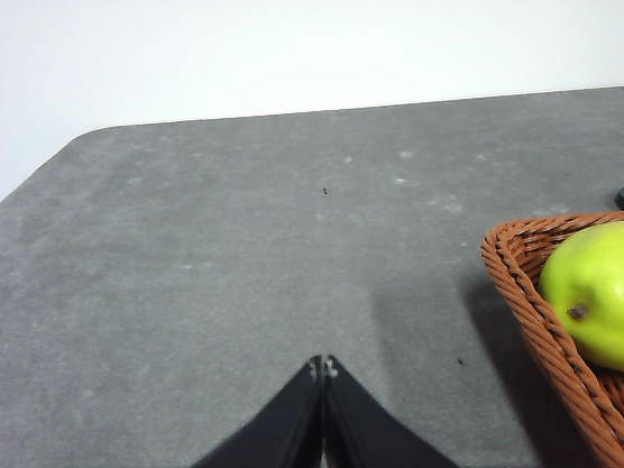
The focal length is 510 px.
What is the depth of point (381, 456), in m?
0.082
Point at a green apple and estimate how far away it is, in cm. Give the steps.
Location: (607, 280)
Endpoints: (606, 223), (606, 366)
Size in pixels = 366 - 223 = 143 px
Physical size ≈ 6.9 cm
Distance = focal length * physical size / size in pixels = 510 * 6.9 / 143 = 24.6 cm
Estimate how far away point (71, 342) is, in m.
0.334
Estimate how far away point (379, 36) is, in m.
0.684
